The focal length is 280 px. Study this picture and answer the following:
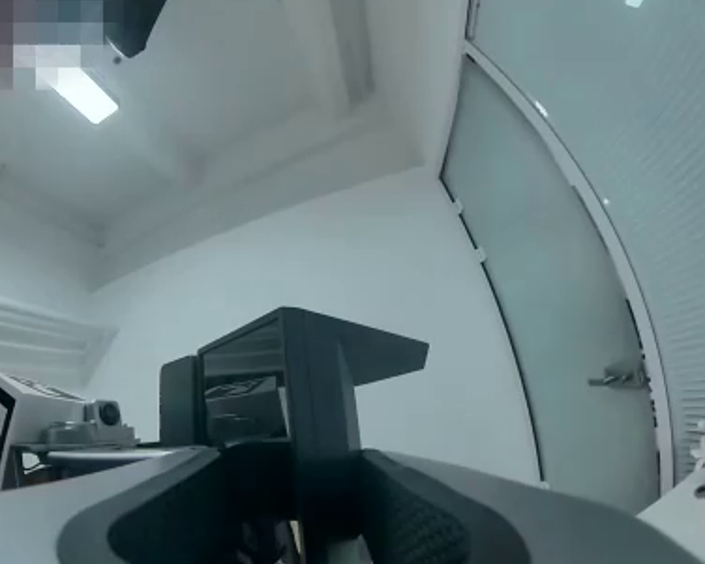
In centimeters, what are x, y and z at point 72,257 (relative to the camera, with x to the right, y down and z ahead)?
(-264.5, -31.0, 189.8)

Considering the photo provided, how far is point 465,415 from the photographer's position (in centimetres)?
151.4

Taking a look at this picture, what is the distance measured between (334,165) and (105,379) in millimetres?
2681

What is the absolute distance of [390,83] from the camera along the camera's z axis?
202.8cm

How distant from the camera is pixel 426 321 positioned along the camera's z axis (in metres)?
1.697

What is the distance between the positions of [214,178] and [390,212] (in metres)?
1.605

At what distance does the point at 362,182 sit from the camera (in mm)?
2066

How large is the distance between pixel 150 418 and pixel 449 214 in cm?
259.6

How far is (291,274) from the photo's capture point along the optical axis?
73.81 inches

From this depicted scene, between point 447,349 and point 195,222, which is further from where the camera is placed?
point 195,222

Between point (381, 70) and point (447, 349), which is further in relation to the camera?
point (381, 70)

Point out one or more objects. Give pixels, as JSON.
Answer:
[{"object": "telephone", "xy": [295, 394]}]

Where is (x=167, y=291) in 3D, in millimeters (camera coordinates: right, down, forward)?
(-1462, 54, 1945)

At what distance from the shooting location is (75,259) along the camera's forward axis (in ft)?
6.363

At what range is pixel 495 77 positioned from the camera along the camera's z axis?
991mm

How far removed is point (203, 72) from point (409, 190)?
69.06 inches

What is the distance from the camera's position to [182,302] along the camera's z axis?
1894 mm
